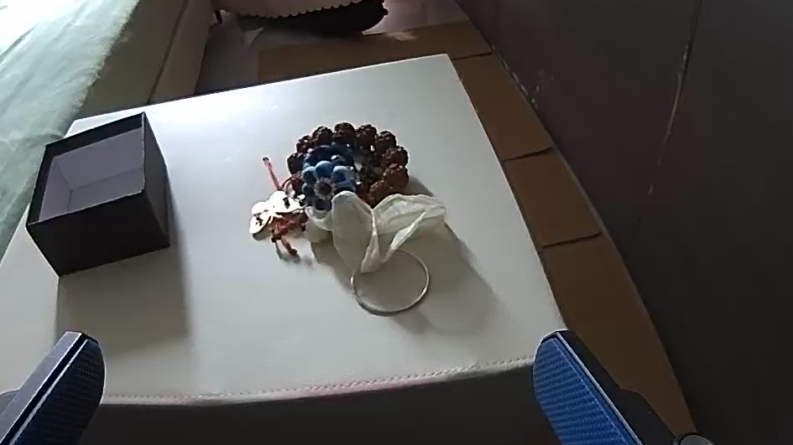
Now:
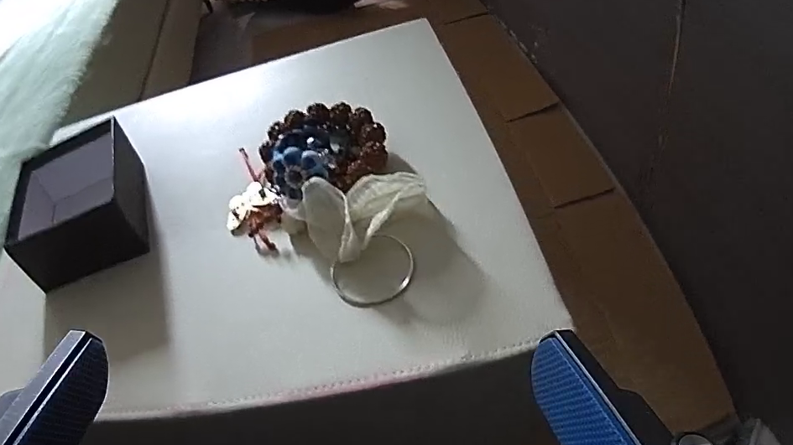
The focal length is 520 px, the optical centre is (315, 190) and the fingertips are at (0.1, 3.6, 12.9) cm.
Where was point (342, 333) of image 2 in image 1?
[359, 337]
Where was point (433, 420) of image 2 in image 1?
[431, 427]
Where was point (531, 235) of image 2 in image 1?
[537, 260]
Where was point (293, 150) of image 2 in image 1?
[325, 163]
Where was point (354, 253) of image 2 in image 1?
[375, 265]
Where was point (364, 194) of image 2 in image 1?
[388, 210]
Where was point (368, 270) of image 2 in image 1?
[386, 281]
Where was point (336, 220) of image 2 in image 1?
[362, 233]
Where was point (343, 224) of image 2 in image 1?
[369, 236]
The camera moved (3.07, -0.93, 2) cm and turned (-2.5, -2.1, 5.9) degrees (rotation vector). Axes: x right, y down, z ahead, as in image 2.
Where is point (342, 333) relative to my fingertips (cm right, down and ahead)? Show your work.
Match in image 1: (359, 337)
Lens distortion: small
Without the rotation = (359, 337) rotated by (2.5, 2.1, -5.9) degrees = (391, 307)
Shift in x = 391 - 342 = 49 px
Pixels from centre = 391 - 315 = 76 px
Depth = (focal length × move right - pixels from centre × move ahead) / shift = (520 × 3.07 - 76 × 2) / 49 = (1596.4 - 152) / 49 = 1444.4 / 49 = 29.5 cm
Right of the camera ≈ 1.6 cm
Down from the camera ≈ 8.4 cm
Offset = (right, down, depth) - fingertips = (1.6, 8.4, 29.5) - (0.1, 3.6, 12.9) = (1.5, 4.8, 16.6) cm
Between the fingers? no
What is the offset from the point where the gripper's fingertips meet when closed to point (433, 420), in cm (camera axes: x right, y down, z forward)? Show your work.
Match in image 1: (431, 427)
Lens distortion: too large to triangulate
Depth ≈ 30.4 cm
Right of the camera ≈ 7.6 cm
Down from the camera ≈ 14.8 cm
Offset = (right, down, depth) - fingertips = (7.6, 14.8, 30.4) - (0.1, 3.6, 12.9) = (7.5, 11.2, 17.5) cm
Between the fingers? no
